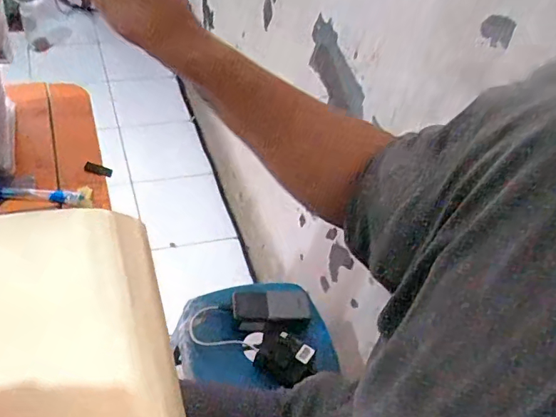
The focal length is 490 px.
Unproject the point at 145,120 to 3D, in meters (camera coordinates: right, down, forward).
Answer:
(-0.474, -0.311, 1.722)

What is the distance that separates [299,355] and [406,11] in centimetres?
68.7

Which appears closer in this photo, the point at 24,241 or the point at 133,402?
the point at 133,402

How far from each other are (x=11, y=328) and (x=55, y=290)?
0.05 metres

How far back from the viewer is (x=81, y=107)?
62.6 cm

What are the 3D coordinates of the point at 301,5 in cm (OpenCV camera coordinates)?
(4.0, -39.2, 101.4)

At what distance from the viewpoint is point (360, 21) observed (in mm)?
1060

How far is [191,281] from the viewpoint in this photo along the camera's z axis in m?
1.41

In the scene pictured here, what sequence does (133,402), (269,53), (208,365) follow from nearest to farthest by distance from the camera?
(133,402)
(208,365)
(269,53)

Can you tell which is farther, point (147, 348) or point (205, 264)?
point (205, 264)

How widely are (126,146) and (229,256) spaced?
0.65 metres

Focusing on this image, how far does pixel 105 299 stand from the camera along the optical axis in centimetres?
42.2

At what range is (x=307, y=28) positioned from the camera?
107.1cm

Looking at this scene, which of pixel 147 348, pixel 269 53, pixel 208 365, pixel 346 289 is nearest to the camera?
pixel 147 348

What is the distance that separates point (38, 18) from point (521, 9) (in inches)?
82.31

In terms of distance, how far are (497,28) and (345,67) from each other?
12.32 inches

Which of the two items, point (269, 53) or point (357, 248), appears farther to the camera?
point (269, 53)

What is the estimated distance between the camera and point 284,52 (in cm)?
121.4

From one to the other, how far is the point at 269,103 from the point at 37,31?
7.307 feet

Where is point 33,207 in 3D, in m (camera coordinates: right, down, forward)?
(-0.247, -0.002, 0.468)

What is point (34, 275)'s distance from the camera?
424mm

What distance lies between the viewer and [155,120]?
1702mm

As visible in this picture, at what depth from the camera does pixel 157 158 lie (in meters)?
1.80
